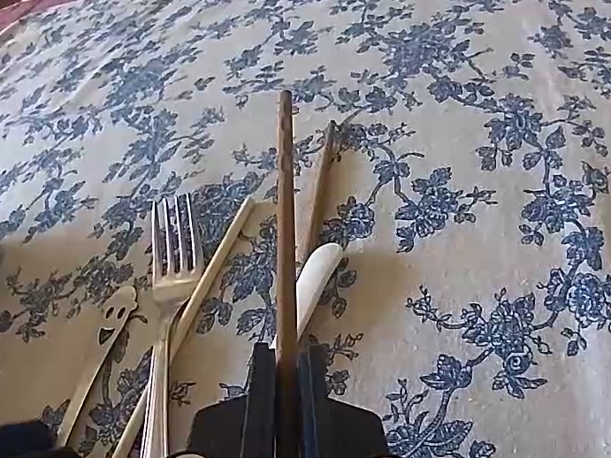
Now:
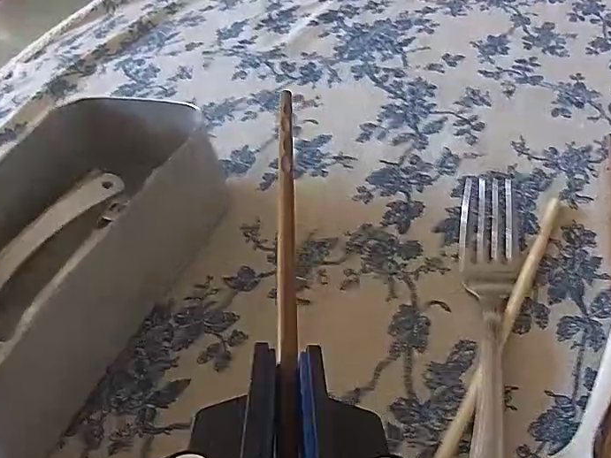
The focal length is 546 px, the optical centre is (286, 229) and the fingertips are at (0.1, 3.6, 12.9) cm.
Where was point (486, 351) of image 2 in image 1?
[160, 354]
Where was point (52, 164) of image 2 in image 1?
out of view
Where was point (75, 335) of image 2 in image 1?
out of view
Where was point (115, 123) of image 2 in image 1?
out of view
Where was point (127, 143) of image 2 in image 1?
out of view
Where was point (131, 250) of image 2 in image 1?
out of view
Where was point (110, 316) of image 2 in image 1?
out of view
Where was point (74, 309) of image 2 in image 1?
out of view
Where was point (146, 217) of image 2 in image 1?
out of view
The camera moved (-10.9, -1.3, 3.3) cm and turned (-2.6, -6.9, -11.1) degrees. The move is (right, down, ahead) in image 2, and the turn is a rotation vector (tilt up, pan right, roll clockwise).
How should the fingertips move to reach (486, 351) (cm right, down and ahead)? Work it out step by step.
Same point in image 1: (160, 354)
Lens distortion: large, but it has little effect on this depth
Corrected for the turn = (160, 354) rotated by (2.6, 6.9, 11.1) degrees = (210, 306)
Disparity in x = 210 - 486 = -276 px
Pixels from centre = 210 - 286 = -76 px
Depth = (focal length × move right - pixels from centre × move ahead) / disparity = (546 × (-10.9) - (-76) × 3.3) / (-276) = (-5951.4 - (-250.8)) / (-276) = -5700.6 / (-276) = 20.7 cm
Right of the camera ≈ 8.1 cm
Down from the camera ≈ 5.0 cm
From the fingertips = (right, down, depth) - fingertips = (8.1, 5.0, 20.7) - (0.1, 3.6, 12.9) = (8.0, 1.4, 7.8) cm
If I closed now, would that point be between the fingertips? no
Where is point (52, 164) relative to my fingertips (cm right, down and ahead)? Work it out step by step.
Same point in image 1: out of view, so can't triangulate
Depth by eye ≈ 31.7 cm
Right of the camera ≈ -14.6 cm
Down from the camera ≈ -4.1 cm
From the fingertips = (right, down, depth) - fingertips = (-14.6, -4.1, 31.7) - (0.1, 3.6, 12.9) = (-14.7, -7.7, 18.8) cm
If I closed now, would that point be between the fingertips? no
